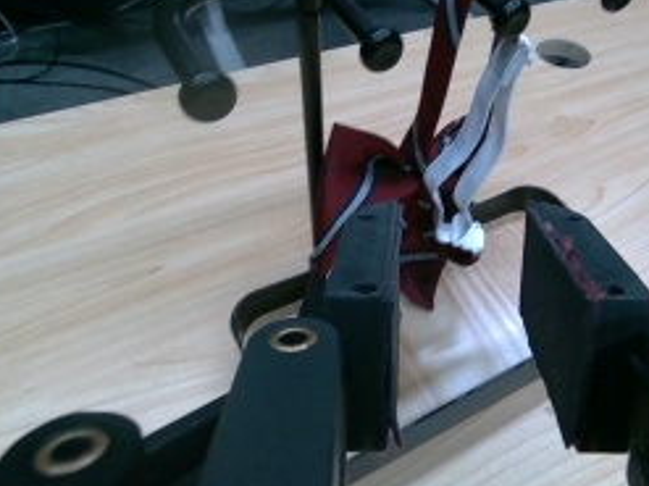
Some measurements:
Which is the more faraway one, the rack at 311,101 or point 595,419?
The rack at 311,101
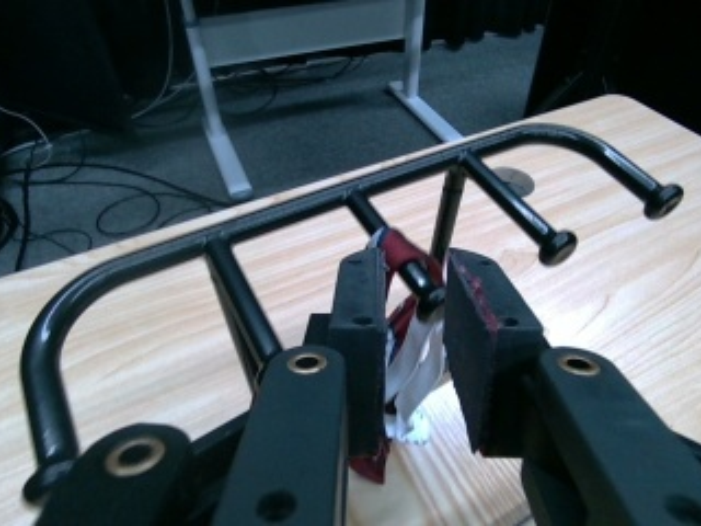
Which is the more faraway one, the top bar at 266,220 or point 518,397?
The top bar at 266,220
